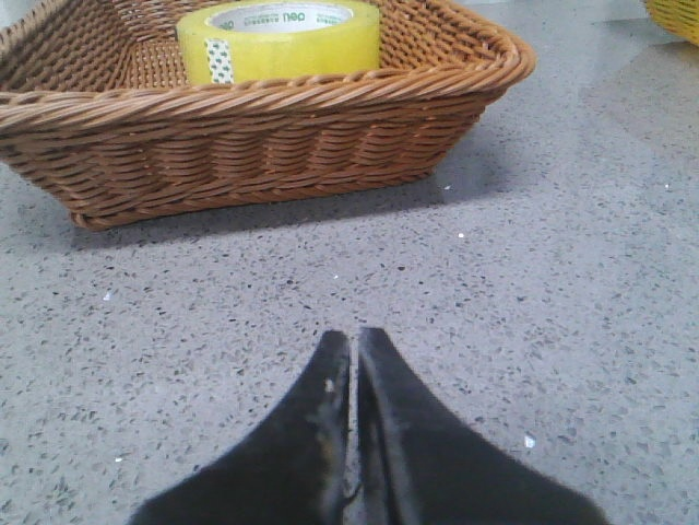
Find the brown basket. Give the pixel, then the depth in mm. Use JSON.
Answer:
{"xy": [263, 143], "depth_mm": 218}

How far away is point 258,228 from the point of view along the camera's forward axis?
24.2 centimetres

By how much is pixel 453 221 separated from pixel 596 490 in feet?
0.419

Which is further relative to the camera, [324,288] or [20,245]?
[20,245]

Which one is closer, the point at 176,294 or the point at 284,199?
the point at 176,294

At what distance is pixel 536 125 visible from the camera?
33.1 centimetres

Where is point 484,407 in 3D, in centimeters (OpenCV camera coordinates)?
(4.0, 5.0, 16.2)

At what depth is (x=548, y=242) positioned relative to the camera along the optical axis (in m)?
0.231

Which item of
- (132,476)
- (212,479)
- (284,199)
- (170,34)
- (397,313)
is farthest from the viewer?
(170,34)

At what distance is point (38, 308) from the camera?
19.9cm

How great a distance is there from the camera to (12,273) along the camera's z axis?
0.709ft

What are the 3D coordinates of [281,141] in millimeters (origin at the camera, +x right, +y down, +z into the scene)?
(-28, -40, 219)

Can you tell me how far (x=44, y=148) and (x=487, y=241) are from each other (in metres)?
0.176

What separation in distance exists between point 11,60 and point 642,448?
0.922 ft

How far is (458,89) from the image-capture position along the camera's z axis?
20.9cm

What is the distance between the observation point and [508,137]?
0.318 metres

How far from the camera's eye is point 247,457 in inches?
2.57

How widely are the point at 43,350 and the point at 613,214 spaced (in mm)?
238
